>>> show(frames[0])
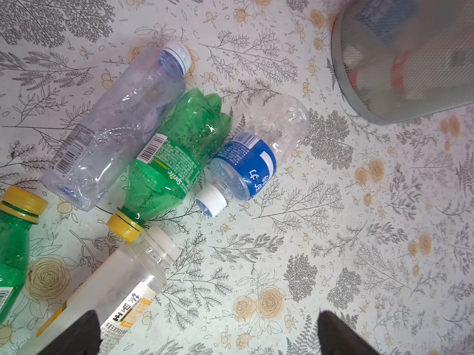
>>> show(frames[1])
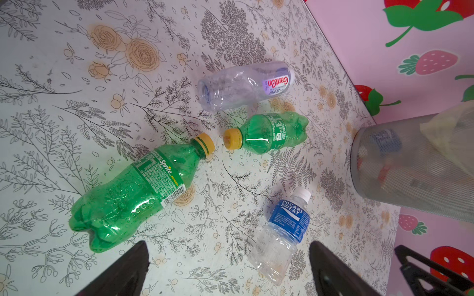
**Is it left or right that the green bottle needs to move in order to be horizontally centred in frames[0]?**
Right.

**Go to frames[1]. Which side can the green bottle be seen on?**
Left.

